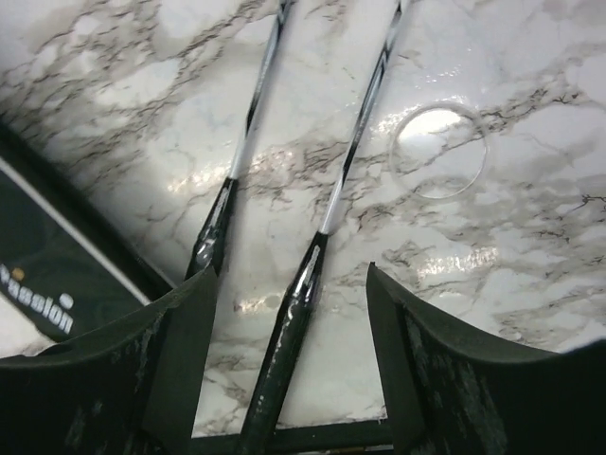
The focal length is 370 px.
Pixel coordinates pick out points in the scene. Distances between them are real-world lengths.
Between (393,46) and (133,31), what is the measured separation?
0.629ft

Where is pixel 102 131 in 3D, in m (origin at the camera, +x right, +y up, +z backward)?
(-0.160, 0.077, -0.291)

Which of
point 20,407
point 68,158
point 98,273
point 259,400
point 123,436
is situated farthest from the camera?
point 68,158

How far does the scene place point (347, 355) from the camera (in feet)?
0.93

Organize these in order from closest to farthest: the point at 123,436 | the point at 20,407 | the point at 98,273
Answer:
the point at 20,407
the point at 123,436
the point at 98,273

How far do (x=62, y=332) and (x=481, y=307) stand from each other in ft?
1.01

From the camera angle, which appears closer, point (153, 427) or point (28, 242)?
point (153, 427)

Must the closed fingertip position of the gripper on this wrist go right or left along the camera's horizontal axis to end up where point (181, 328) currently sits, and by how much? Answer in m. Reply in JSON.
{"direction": "left", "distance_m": 0.030}

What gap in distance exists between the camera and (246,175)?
0.28 metres

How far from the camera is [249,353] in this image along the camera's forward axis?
297 millimetres

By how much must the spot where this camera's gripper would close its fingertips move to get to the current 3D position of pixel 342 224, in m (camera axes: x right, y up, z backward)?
(0.033, 0.023, -0.120)

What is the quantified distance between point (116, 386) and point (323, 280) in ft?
0.70

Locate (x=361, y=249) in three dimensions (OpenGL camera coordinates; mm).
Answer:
(40, -15, -270)

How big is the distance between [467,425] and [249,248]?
233 millimetres

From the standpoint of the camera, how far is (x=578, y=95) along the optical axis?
23.3 cm

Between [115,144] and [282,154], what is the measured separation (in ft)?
0.45

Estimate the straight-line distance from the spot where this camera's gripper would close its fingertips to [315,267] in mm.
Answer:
112

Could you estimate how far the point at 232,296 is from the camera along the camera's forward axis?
0.959 ft

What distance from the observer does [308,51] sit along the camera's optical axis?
256 mm

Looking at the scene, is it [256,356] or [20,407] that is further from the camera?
[256,356]

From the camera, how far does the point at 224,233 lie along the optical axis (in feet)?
0.88

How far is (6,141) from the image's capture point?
23.5 centimetres

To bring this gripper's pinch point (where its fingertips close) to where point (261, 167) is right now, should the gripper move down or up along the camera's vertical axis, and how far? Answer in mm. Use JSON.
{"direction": "up", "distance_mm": 65}

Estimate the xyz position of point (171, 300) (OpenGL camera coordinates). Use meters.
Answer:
(-0.040, -0.021, -0.111)

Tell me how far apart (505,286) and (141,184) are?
0.920 feet

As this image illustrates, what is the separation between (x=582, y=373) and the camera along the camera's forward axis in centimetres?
3.9
